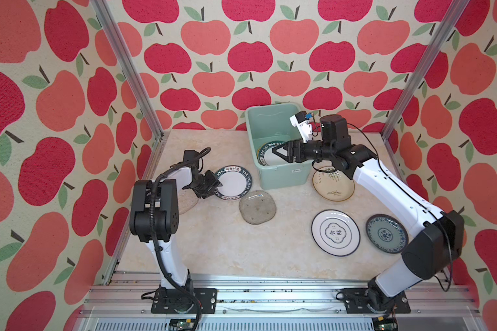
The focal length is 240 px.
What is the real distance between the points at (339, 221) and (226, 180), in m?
0.49
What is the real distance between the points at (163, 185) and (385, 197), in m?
0.50
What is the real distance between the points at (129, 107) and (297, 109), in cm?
72.7
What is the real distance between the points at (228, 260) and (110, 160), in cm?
56.2
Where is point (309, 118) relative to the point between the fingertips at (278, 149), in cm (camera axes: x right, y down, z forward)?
8.5, -9.0, -6.5
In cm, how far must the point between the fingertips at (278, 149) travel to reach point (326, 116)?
19.2
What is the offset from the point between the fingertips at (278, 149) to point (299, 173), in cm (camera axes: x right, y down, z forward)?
9.6, 9.2, 18.0
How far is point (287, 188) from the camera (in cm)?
102.5
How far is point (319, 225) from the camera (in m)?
0.91
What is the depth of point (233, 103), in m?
1.14
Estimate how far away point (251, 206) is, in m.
0.97
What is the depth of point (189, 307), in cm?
71.7
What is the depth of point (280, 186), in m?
1.02
